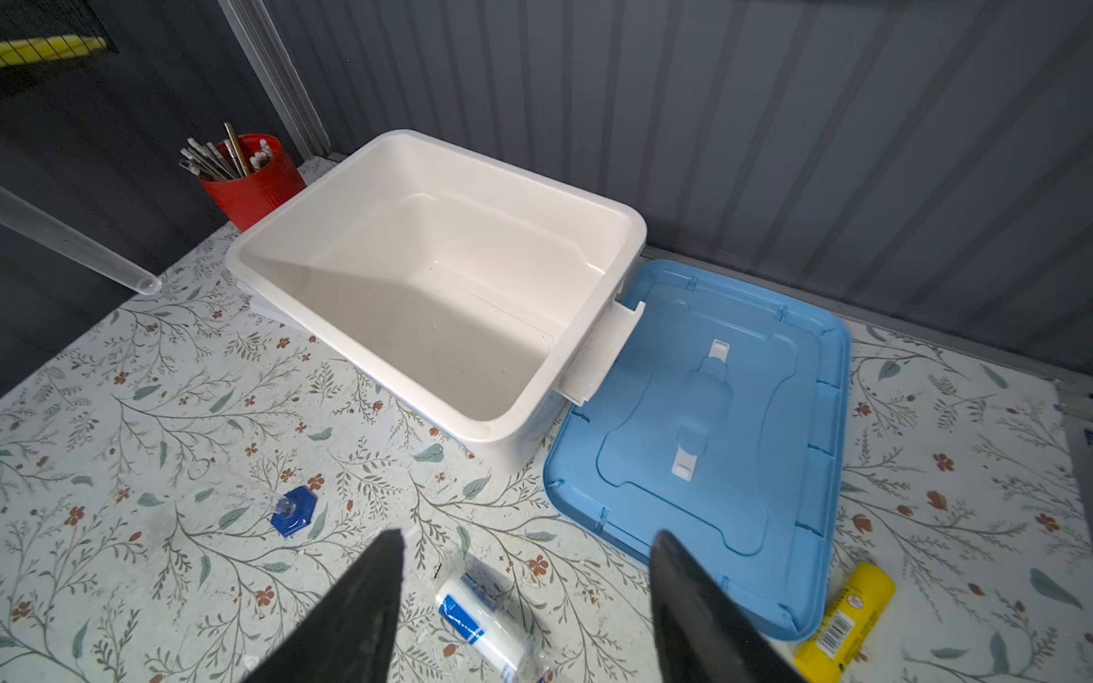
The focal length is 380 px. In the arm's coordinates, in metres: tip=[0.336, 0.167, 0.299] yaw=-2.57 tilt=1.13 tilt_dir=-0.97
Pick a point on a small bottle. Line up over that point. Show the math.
Small bottle: pixel (473, 626)
Going straight down, the gripper lands at: (543, 620)
Offset right in the image ≈ -0.054 m
Offset up in the image ≈ -0.004 m
Image right, in the arm's axes = (cos(yaw), sin(yaw)) = (cos(-2.57), sin(-2.57)) = (-0.841, -0.541)
Image up, in the arm's axes = (-sin(yaw), cos(yaw)) = (0.541, -0.841)
Move = offset right × image right + offset up × image up = -0.054 × (-0.841, -0.541) + (-0.004) × (0.541, -0.841) = (0.043, 0.033) m
Goal = tip + move = (0.336, 0.167) + (0.043, 0.033) = (0.379, 0.200) m
Length of the move = √(0.043² + 0.033²) = 0.054 m
Lined up already (within 0.02 m)? 0.054 ≥ 0.02, so no
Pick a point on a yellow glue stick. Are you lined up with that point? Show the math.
Yellow glue stick: pixel (846, 615)
Going straight down, the gripper lands at: (543, 620)
Offset right in the image ≈ 0.229 m
Offset up in the image ≈ 0.000 m
Image right, in the arm's axes = (cos(yaw), sin(yaw)) = (cos(-2.57), sin(-2.57)) = (-0.841, -0.541)
Image up, in the arm's axes = (-sin(yaw), cos(yaw)) = (0.541, -0.841)
Move = offset right × image right + offset up × image up = 0.229 × (-0.841, -0.541) + 0.000 × (0.541, -0.841) = (-0.193, -0.124) m
Goal = tip + move = (0.336, 0.167) + (-0.193, -0.124) = (0.143, 0.043) m
Length of the move = √((-0.193)² + (-0.124)²) = 0.229 m
Lined up (within 0.02 m)? 0.229 ≥ 0.02, so no
